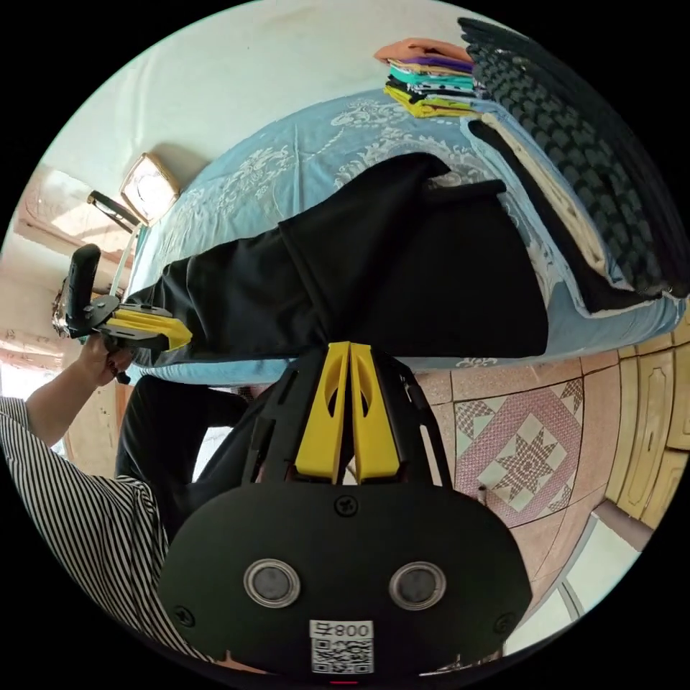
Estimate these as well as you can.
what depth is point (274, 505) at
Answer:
About 4.4 centimeters
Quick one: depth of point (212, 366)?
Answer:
About 38.6 centimeters
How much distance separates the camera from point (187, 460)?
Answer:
About 44.4 centimeters
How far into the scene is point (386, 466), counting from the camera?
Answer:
About 6.1 centimeters
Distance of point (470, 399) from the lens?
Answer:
About 84.4 centimeters
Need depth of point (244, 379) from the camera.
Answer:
About 37.2 centimeters
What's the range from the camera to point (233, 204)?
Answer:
About 43.3 centimeters
